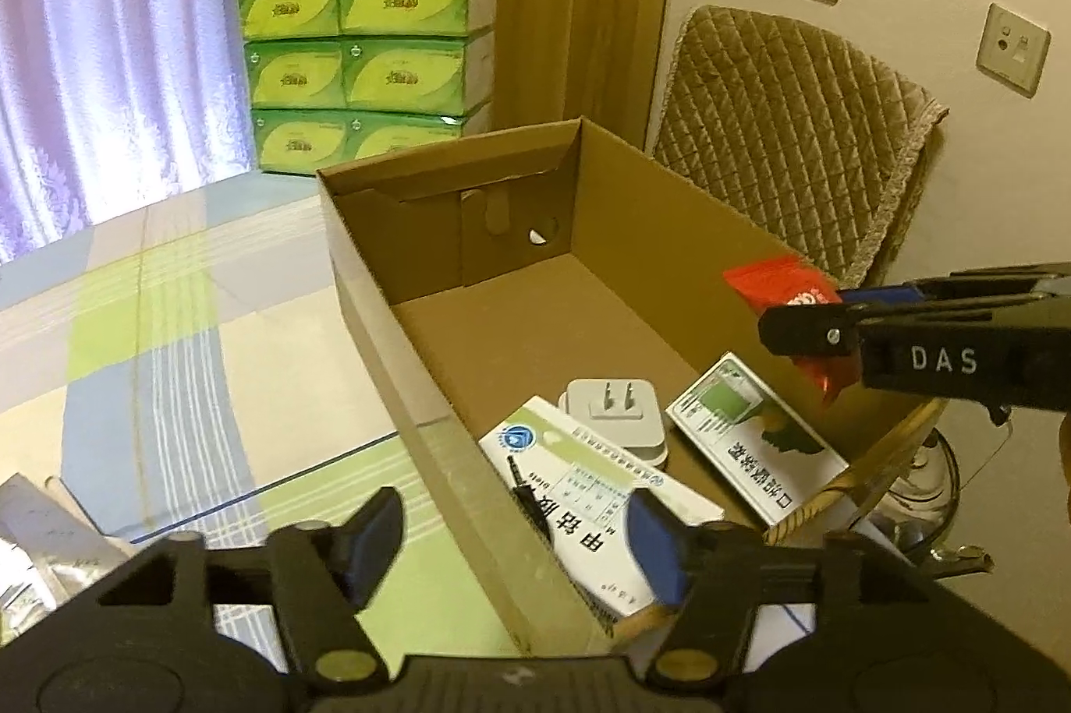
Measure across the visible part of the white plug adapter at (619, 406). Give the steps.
Actual size ≈ 6.4 cm
Edges: (575, 379), (665, 434)
Size in pixels = sqrt((665 - 575)^2 + (434 - 379)^2) = 105 px
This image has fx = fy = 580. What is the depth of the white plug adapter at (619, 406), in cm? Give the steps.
Depth = focal length * actual size / size in pixels = 580 * 6.4 / 105 = 35.4 cm
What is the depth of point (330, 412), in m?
0.374
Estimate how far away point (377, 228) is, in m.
0.402
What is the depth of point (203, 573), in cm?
7.6
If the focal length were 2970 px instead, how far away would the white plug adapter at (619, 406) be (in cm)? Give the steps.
Depth = focal length * actual size / size in pixels = 2970 * 6.4 / 105 = 181.0 cm
